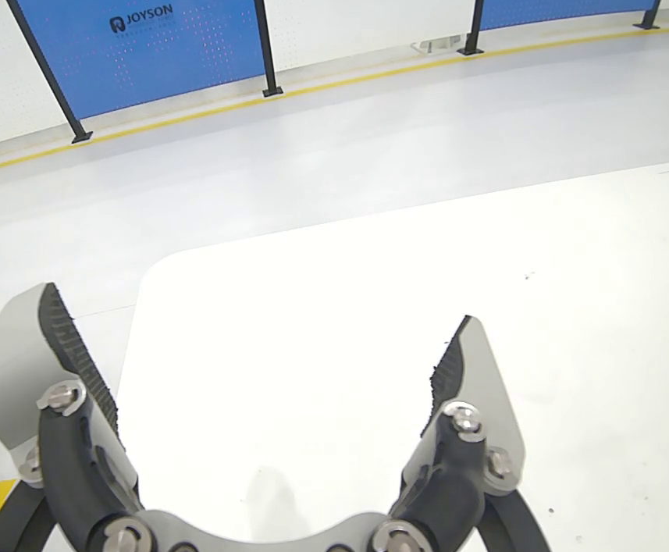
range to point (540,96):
237.2 centimetres
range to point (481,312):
35.1 centimetres
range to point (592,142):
199.3 centimetres
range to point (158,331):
34.0 centimetres
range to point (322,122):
231.6 centimetres
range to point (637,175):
48.7 centimetres
